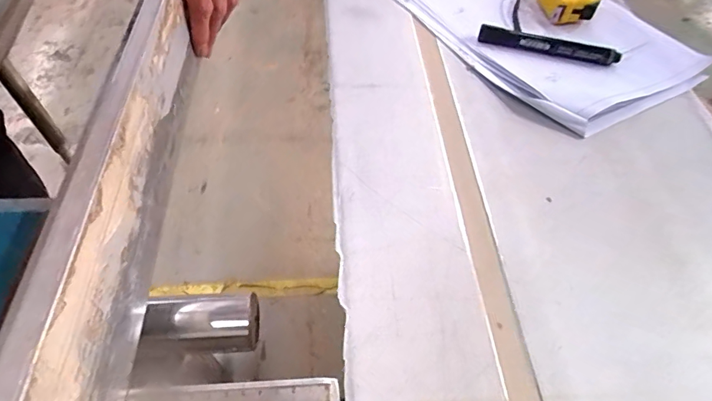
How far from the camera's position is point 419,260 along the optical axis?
0.309 metres

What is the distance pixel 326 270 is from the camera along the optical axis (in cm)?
130.1

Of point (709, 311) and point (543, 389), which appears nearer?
point (543, 389)

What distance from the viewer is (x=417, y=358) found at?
0.271 metres

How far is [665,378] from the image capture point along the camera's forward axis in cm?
27.1

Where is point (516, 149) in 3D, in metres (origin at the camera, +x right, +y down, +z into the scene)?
(0.139, -0.044, 0.374)

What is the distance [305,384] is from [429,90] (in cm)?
28.8

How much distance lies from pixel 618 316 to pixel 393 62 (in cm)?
29.7

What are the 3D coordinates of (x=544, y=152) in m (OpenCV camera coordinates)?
(0.164, -0.042, 0.375)

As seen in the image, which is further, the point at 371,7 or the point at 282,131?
the point at 282,131

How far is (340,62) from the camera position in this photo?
43.1 centimetres

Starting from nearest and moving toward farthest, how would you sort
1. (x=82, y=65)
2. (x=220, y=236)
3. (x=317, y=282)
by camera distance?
(x=317, y=282), (x=220, y=236), (x=82, y=65)

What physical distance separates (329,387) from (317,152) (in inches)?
48.73

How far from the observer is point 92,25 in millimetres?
2134

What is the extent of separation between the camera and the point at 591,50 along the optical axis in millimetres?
434

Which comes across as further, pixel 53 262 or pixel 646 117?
pixel 646 117

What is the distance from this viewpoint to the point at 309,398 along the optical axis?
0.842 ft

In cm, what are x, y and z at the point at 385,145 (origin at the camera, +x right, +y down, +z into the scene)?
(2.5, -4.7, 37.3)

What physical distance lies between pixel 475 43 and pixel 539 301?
0.288 meters

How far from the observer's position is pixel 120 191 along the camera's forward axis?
0.828 feet

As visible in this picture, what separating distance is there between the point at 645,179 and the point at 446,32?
9.73 inches

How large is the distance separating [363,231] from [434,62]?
22.6 centimetres

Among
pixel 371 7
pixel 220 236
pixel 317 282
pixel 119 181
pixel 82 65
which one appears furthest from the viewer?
pixel 82 65
